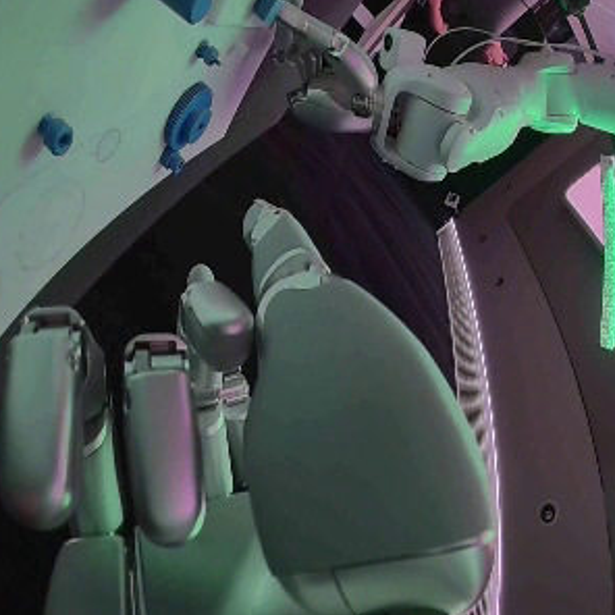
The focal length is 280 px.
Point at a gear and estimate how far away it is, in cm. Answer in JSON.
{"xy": [188, 121], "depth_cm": 22.9}
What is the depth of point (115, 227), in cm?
27.6
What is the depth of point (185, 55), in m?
0.169
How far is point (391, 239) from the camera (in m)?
1.897
